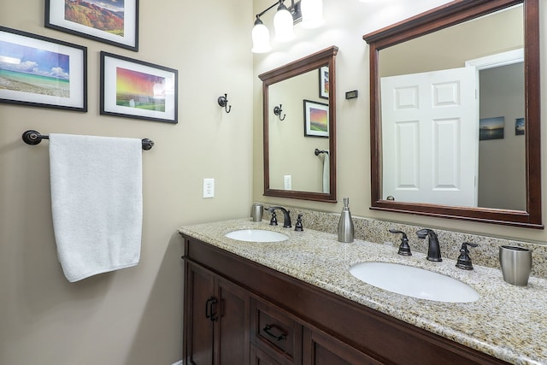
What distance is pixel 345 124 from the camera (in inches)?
57.5

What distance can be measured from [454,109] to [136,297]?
177 cm

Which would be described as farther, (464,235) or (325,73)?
(325,73)

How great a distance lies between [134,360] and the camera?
1.53m

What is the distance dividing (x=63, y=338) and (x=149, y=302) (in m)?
0.39

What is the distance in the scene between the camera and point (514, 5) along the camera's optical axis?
97 centimetres

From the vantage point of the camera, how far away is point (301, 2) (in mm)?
1483

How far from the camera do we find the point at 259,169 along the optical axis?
2010 millimetres

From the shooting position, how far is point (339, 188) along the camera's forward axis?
1501 millimetres

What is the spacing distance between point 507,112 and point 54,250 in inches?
76.1

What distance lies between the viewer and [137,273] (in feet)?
5.03

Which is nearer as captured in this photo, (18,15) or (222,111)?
(18,15)

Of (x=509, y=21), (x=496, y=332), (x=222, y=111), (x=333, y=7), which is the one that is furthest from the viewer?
(x=222, y=111)

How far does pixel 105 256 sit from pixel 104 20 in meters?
1.16

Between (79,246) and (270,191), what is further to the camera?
(270,191)

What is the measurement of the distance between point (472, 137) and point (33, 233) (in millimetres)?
1861

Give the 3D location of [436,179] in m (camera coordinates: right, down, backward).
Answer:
(0.67, -0.01, -1.17)

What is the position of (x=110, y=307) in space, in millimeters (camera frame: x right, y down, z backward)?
(-832, 638, -1445)

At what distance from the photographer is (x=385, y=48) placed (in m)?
1.30

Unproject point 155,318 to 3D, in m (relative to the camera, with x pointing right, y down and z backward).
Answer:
(-0.67, 0.77, -1.60)

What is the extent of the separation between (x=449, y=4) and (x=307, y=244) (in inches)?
43.9

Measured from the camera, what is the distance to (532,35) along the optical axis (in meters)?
0.94

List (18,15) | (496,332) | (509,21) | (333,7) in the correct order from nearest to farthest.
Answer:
1. (496,332)
2. (509,21)
3. (18,15)
4. (333,7)
